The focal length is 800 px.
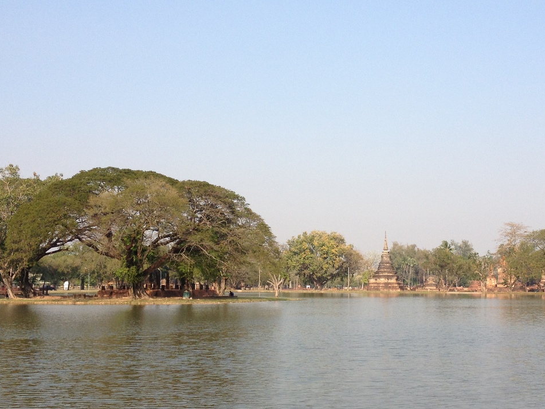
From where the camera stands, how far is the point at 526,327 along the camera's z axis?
161ft

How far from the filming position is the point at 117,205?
78.3m

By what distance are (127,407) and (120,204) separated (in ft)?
198

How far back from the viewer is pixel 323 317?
6210 cm

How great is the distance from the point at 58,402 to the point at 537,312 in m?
58.5

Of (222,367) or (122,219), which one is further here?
(122,219)

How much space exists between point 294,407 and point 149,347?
53.2ft

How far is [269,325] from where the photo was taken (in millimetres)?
50138

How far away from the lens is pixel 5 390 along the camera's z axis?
846 inches

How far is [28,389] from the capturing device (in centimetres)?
2185

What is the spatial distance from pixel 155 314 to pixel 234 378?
3893cm

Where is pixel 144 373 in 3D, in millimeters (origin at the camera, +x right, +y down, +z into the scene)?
(-3973, 5260, 25191)

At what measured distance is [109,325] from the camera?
1927 inches

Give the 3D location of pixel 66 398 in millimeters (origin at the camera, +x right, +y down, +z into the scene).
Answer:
(-5083, 4825, 20228)

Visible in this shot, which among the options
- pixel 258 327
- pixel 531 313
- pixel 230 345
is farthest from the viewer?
pixel 531 313

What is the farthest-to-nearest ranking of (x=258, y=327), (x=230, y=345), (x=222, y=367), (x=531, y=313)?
(x=531, y=313)
(x=258, y=327)
(x=230, y=345)
(x=222, y=367)

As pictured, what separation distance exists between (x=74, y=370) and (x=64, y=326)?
23.1 meters

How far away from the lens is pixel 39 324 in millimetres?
49691

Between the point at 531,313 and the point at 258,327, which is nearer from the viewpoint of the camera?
the point at 258,327

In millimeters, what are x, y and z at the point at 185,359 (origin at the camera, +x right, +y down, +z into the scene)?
(-3110, 5614, 29173)

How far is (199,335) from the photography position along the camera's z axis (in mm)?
40657

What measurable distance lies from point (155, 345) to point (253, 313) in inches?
1242
